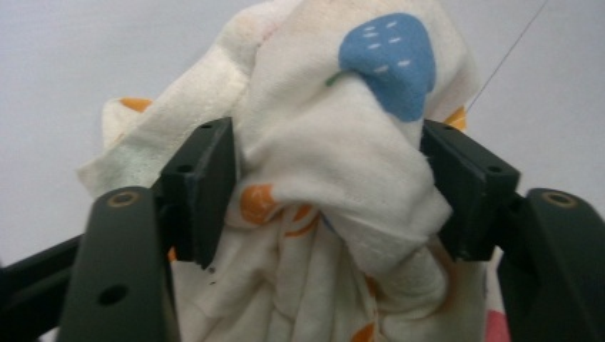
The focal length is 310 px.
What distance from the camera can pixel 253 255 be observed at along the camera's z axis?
8.5cm

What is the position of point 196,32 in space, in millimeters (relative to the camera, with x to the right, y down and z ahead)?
(-43, -57, 125)

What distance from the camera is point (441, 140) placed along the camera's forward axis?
0.235ft

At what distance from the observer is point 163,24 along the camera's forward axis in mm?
125

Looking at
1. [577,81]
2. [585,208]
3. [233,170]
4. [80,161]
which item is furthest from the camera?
[577,81]

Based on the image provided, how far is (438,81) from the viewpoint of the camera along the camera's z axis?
0.080 metres

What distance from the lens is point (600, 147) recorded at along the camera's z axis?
0.128m

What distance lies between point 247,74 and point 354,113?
50 mm

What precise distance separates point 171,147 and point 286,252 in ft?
0.158

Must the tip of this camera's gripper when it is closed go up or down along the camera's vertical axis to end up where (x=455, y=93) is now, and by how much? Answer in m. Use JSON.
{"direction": "up", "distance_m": 0.019}

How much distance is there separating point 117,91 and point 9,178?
0.152 ft

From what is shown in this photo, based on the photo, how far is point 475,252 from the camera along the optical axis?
64mm

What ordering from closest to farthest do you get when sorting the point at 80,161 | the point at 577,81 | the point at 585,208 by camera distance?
the point at 585,208 < the point at 80,161 < the point at 577,81

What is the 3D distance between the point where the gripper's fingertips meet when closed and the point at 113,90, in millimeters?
81

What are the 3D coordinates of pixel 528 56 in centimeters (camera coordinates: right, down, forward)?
(9.9, -5.0, 13.4)

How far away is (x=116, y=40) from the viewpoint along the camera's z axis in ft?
0.398

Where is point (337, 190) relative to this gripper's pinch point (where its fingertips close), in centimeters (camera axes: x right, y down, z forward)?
(0.2, 0.8, -4.9)

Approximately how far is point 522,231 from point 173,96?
95 mm

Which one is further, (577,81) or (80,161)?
(577,81)

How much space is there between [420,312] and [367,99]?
2.08 inches

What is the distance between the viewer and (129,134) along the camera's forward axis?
92 millimetres

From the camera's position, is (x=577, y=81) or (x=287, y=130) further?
(x=577, y=81)

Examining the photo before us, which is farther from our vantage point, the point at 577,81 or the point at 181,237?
the point at 577,81

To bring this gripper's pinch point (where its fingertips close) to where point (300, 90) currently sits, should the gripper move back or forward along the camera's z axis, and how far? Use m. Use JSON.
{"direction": "back", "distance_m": 0.035}

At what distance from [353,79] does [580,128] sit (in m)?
0.120

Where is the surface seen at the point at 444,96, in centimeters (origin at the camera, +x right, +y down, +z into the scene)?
(4.0, -2.1, 8.7)

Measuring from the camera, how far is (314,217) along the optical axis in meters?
0.076
